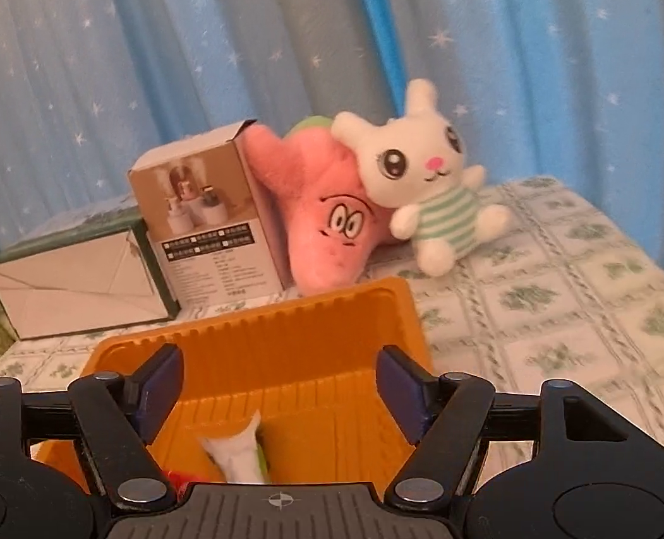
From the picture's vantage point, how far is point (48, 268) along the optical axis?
516 mm

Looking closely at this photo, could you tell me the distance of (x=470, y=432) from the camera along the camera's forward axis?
0.076m

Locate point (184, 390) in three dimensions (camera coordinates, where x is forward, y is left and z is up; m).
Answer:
(0.382, 0.124, -0.106)

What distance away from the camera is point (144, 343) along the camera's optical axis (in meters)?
0.373

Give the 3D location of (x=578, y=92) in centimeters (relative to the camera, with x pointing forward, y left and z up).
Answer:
(59.6, -37.1, 25.2)

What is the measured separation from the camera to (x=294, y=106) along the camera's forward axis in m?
0.705

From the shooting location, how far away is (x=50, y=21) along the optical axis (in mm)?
704

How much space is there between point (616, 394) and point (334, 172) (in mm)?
344

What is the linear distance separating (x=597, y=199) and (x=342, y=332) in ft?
1.772

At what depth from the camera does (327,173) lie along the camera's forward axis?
19.25 inches

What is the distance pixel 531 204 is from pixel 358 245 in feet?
0.781

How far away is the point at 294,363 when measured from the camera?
370 mm

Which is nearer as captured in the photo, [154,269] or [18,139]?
[154,269]

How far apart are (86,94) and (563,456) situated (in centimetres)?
94.5

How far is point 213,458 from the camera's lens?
300 mm

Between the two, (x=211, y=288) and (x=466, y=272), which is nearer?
(x=466, y=272)

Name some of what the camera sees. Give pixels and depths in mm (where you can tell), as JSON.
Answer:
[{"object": "red packet", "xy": [177, 478]}, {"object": "white-and-green packet", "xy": [241, 452], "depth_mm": 294}]

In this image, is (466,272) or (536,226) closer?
(466,272)
